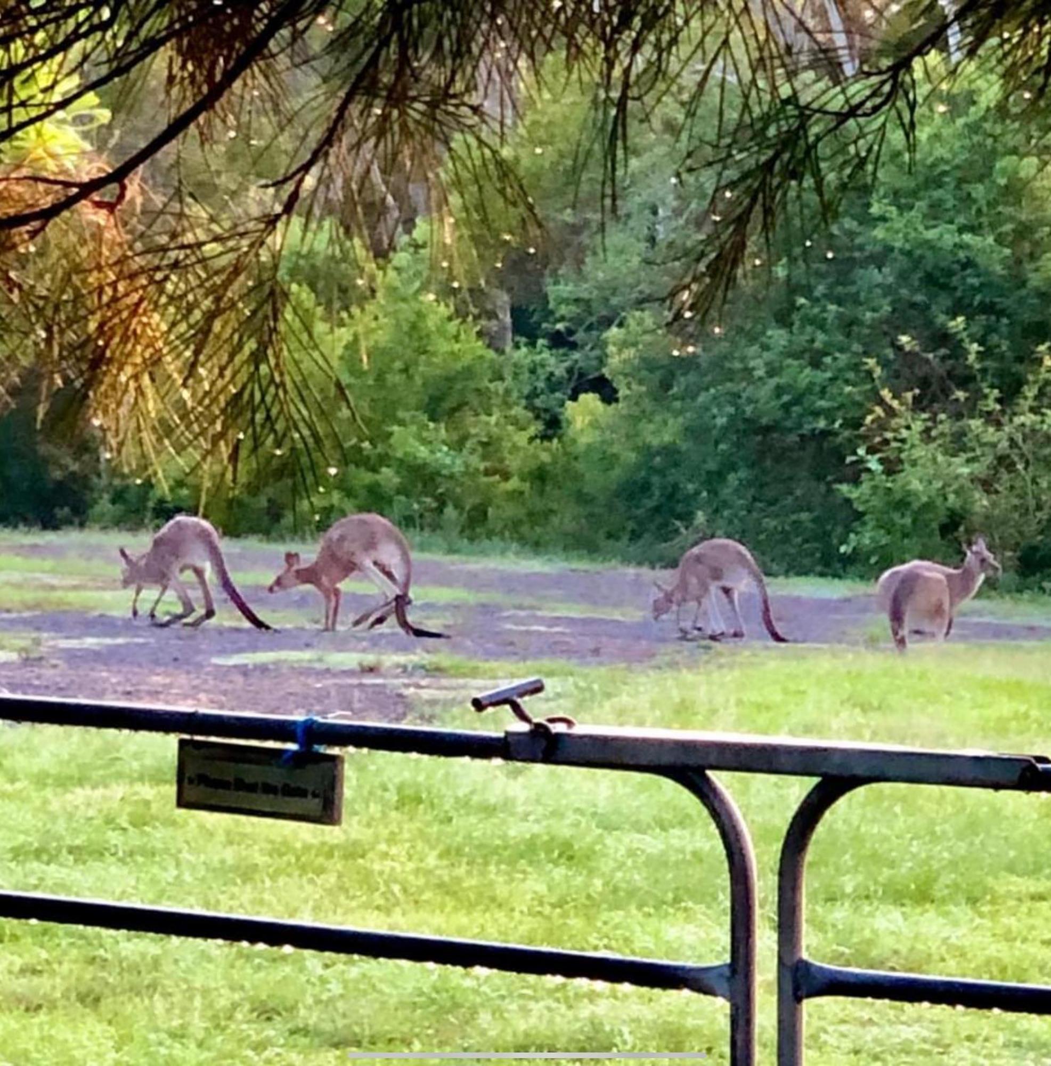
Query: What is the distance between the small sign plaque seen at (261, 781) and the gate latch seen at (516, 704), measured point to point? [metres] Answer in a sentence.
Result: The small sign plaque seen at (261, 781) and the gate latch seen at (516, 704) sit about 0.360 m from each other.
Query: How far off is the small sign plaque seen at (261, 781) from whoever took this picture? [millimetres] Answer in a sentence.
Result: The camera is separated from the small sign plaque seen at (261, 781) by 3497 mm.
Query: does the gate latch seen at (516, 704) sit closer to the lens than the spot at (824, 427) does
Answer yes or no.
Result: yes
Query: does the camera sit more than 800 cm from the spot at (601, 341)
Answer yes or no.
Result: no
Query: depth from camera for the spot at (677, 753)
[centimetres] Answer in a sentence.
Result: The spot at (677, 753) has a depth from the camera of 334.2 cm.
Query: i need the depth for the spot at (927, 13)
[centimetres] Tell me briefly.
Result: The depth of the spot at (927, 13) is 394.3 cm.
